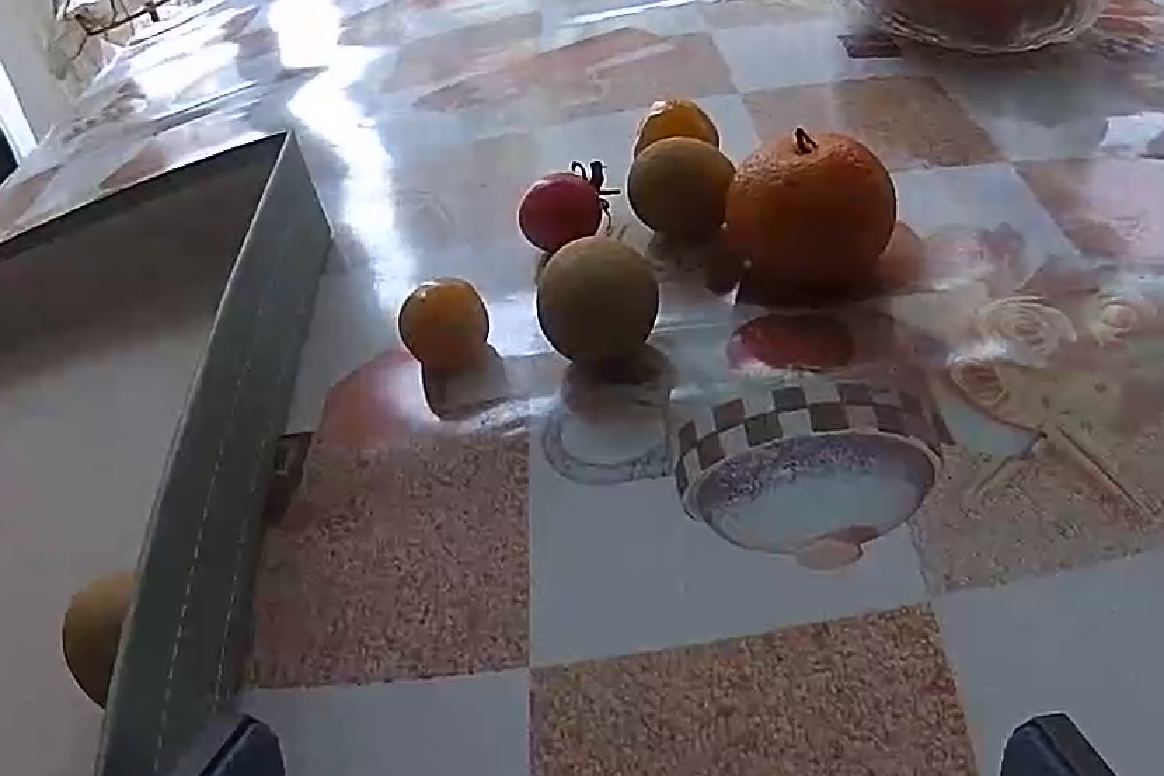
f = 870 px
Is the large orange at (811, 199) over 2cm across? Yep.
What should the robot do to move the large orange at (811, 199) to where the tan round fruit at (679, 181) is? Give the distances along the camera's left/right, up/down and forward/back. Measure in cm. 2.6cm to the left, 1.2cm up, 2.5cm forward.
